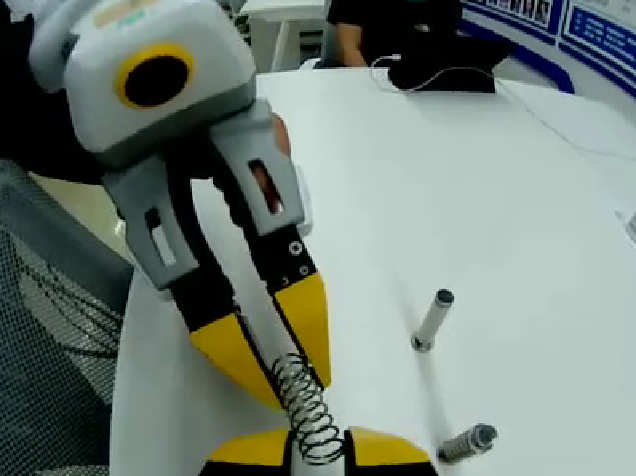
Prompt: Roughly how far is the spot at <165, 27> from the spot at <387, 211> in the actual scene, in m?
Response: 0.264 m.

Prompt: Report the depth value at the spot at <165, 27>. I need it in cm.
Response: 8.2 cm.

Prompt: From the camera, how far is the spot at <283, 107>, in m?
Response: 0.487 m.

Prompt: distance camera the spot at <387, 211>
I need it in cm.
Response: 31.8 cm.

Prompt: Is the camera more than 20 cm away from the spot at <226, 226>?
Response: Yes.

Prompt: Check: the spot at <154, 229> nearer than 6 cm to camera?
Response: No.

